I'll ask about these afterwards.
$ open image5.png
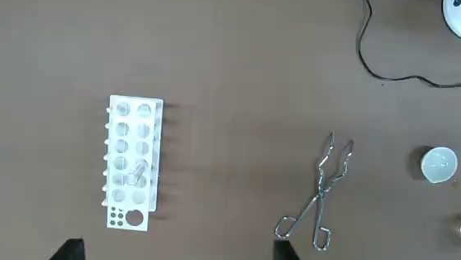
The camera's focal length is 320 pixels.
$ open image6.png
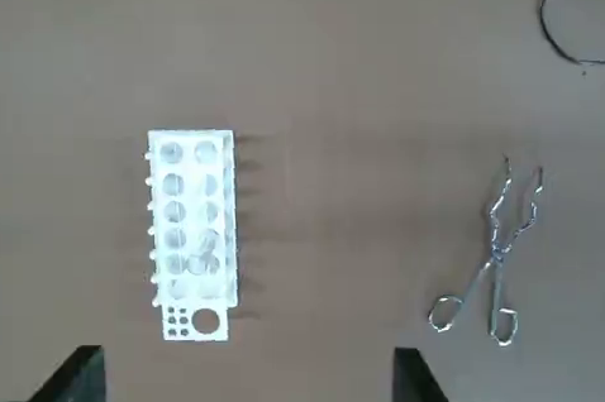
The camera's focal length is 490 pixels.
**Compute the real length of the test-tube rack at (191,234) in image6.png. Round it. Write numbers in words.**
twenty-three centimetres

